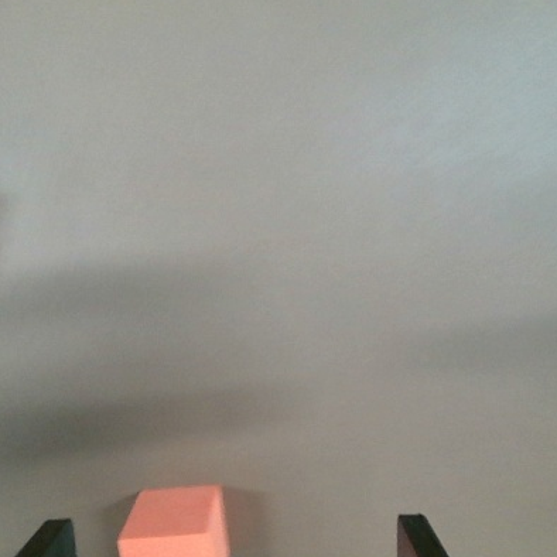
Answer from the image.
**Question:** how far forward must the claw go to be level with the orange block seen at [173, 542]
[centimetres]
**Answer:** 17.0 centimetres

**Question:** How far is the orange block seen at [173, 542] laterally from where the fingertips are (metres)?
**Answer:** left by 0.052 metres

